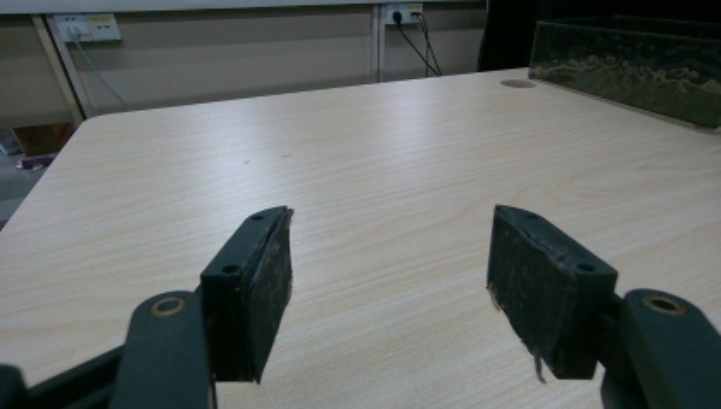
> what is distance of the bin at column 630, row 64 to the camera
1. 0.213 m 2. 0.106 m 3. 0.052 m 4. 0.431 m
4
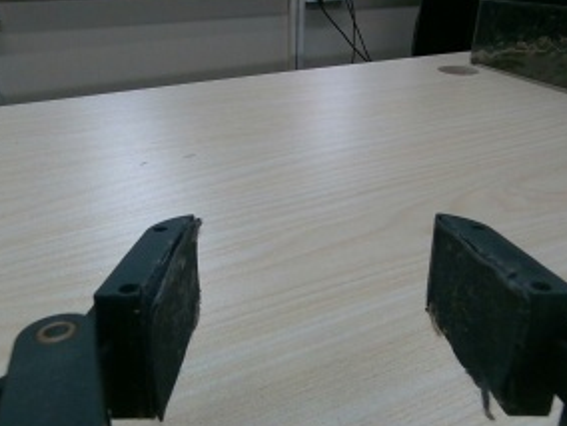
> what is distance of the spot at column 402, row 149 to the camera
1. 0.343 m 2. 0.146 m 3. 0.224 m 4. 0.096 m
1
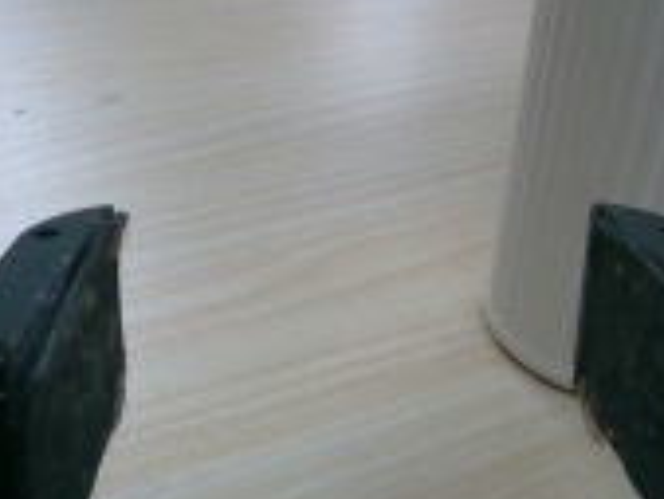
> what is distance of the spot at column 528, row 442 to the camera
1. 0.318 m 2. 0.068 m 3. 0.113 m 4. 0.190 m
4
